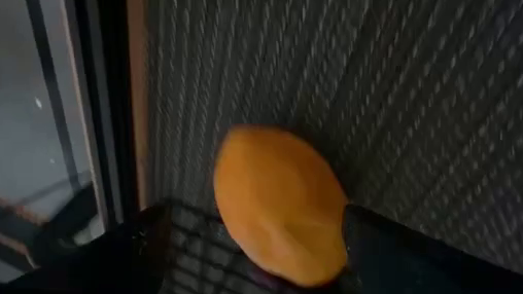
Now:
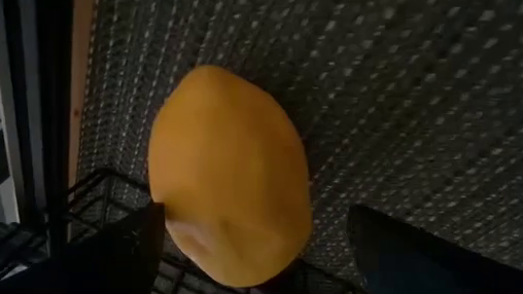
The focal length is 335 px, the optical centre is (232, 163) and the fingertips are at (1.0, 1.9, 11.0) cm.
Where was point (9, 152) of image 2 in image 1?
[98, 197]
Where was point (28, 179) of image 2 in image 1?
[111, 212]
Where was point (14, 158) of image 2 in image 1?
[102, 201]
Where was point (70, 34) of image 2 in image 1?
[131, 102]
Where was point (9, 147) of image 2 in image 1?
[98, 194]
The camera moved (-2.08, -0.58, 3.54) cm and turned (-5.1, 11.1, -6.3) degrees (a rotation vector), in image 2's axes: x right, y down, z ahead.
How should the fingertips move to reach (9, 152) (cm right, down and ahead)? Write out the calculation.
Match in image 1: (98, 197)
Lens distortion: small
With the camera's turn undone = (98, 197) rotated by (5.1, -11.1, 6.3) degrees = (14, 149)
Disparity in x = 14 - 9 = 5 px, too small to triangulate
Depth by eye ≈ 15.5 cm
Right of the camera ≈ -10.5 cm
Down from the camera ≈ -0.5 cm
Offset = (right, down, depth) - fingertips = (-10.5, -0.5, 15.5) - (1.0, 1.9, 11.0) = (-11.5, -2.4, 4.5) cm
Between the fingers? no
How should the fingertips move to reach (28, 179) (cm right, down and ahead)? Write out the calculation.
Match in image 1: (111, 212)
Lens distortion: small
With the camera's turn undone = (111, 212) rotated by (5.1, -11.1, 6.3) degrees = (29, 167)
Disparity in y = 167 - 179 = -12 px
Pixels from centre = 167 - 163 = 4 px
Depth = (focal length * move down - pixels from centre * move ahead) / disparity = (335 * (-0.58) - 4 * 3.54) / (-12) = (-194.3 - 14.16) / (-12) = -208.46 / (-12) = 17.4 cm
Right of the camera ≈ -10.8 cm
Down from the camera ≈ 0.8 cm
Offset = (right, down, depth) - fingertips = (-10.8, 0.8, 17.4) - (1.0, 1.9, 11.0) = (-11.8, -1.1, 6.4) cm
Between the fingers? no
